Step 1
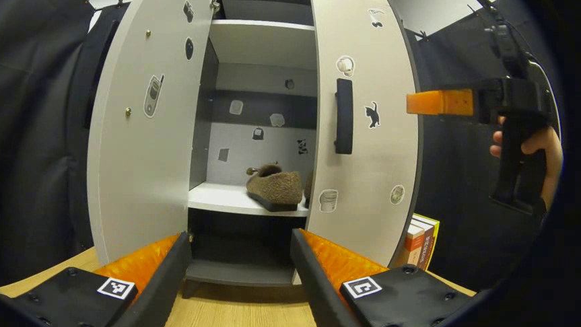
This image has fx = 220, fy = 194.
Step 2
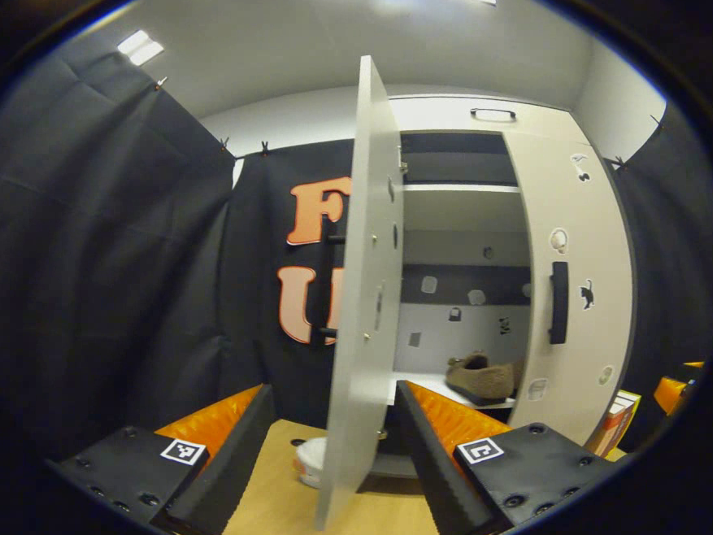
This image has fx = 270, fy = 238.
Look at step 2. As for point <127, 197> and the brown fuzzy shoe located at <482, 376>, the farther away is point <127, 197>.
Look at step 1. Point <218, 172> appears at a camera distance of 69 cm.
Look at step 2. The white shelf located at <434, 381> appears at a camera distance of 55 cm.
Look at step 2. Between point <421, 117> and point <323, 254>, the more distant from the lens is point <323, 254>.
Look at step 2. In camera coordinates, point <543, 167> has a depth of 38 cm.
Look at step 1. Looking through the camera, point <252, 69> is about 68 cm away.
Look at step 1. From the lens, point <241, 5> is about 49 cm away.
